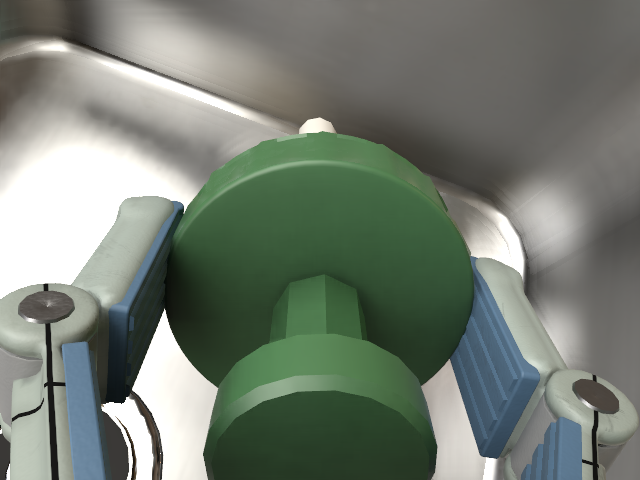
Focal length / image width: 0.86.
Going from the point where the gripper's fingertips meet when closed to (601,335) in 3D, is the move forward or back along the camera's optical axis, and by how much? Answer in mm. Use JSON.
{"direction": "forward", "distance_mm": 122}

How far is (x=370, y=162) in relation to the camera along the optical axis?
0.362ft

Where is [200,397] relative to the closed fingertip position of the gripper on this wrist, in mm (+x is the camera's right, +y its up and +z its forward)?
(-59, -66, 145)

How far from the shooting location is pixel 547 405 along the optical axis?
0.10m

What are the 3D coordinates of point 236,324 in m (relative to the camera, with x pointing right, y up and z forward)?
(-0.019, -0.019, 0.123)

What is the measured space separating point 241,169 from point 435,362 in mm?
63

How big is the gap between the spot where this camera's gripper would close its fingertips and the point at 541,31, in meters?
0.18

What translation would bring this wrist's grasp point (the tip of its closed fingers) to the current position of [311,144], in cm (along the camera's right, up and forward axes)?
(-0.2, 3.1, -1.2)

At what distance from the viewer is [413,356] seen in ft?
0.42

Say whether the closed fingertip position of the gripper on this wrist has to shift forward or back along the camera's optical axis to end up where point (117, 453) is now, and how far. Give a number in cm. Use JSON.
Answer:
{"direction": "forward", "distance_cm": 12.8}

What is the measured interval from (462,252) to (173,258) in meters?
0.06

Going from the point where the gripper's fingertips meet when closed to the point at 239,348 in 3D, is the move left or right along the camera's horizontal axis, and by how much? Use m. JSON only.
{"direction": "left", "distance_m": 0.018}

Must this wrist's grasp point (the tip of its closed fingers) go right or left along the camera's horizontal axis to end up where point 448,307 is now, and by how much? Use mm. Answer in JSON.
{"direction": "right", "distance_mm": 28}

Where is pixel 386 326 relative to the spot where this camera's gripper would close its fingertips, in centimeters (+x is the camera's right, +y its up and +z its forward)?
(1.5, -0.8, -0.3)

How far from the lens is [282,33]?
0.924ft

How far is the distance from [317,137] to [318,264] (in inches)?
1.05

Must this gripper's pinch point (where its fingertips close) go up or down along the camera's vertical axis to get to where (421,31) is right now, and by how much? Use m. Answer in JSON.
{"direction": "up", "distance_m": 0.109}

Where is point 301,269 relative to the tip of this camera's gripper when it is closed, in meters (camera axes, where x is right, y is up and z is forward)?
(-0.004, 0.005, -0.010)

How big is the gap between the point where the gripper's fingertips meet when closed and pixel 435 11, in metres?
0.17

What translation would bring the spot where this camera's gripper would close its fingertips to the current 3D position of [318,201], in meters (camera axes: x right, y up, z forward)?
(0.000, 0.019, -0.018)
